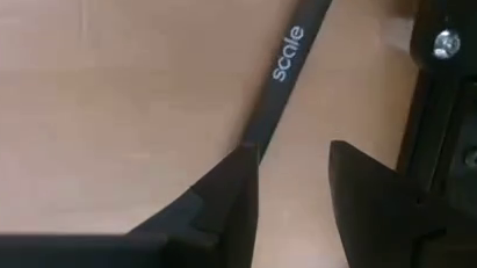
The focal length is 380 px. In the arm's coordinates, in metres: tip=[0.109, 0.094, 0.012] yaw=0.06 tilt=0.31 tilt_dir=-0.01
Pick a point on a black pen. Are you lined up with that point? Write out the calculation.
Black pen: at (304, 38)
Where the gripper would land: (272, 121)
Gap right in the image ≈ 0.010 m
Gap up in the image ≈ 0.027 m
Image right, in the arm's axes = (cos(yaw), sin(yaw)) = (cos(0.06), sin(0.06)) = (0.998, 0.060)
Image up, in the arm's axes = (-sin(yaw), cos(yaw)) = (-0.060, 0.998)
Move = gap right × image right + gap up × image up = 0.010 × (0.998, 0.060) + 0.027 × (-0.060, 0.998) = (0.008, 0.028) m
Target = tip + move = (0.109, 0.094) + (0.008, 0.028) = (0.117, 0.122) m
Distance to move = √(0.008² + 0.028²) = 0.029 m
Lined up (within 0.02 m)? 0.029 ≥ 0.02, so no
